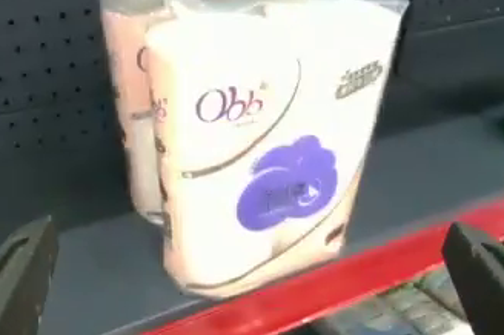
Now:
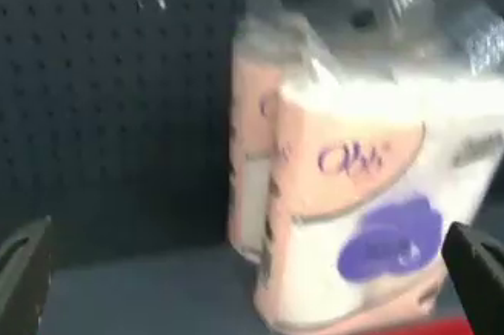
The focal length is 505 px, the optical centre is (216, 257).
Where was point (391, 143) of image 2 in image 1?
[267, 83]
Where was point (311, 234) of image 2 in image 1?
[203, 188]
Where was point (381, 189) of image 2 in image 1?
[267, 133]
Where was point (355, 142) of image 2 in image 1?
[231, 86]
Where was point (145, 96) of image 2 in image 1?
[23, 64]
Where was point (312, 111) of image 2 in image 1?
[180, 58]
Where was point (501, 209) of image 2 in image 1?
[395, 141]
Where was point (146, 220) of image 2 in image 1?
[45, 197]
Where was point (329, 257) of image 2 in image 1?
[228, 209]
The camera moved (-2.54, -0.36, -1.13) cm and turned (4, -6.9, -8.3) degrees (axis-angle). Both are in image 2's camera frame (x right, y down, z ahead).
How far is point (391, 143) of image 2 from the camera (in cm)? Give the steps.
Same point in image 1: (267, 83)
Lens distortion: small
Without the rotation = (267, 83) rotated by (-4, 6.9, 8.3) degrees = (350, 132)
Parallax in x = 350 - 391 = -41 px
Pixels from centre = 350 - 216 = 134 px
Depth = (focal length * move right - pixels from centre * move ahead) / parallax = (505 * (-2.54) - 134 * (-1.13)) / (-41) = (-1282.7 - (-151.42)) / (-41) = -1131.28 / (-41) = 27.6 cm
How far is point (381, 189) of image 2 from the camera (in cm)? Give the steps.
Same point in image 1: (267, 133)
Lens distortion: small
Without the rotation = (267, 133) rotated by (-4, 6.9, 8.3) degrees = (343, 181)
Parallax in x = 343 - 381 = -38 px
Pixels from centre = 343 - 216 = 127 px
Depth = (focal length * move right - pixels from centre * move ahead) / parallax = (505 * (-2.54) - 127 * (-1.13)) / (-38) = (-1282.7 - (-143.51)) / (-38) = -1139.19 / (-38) = 30.0 cm
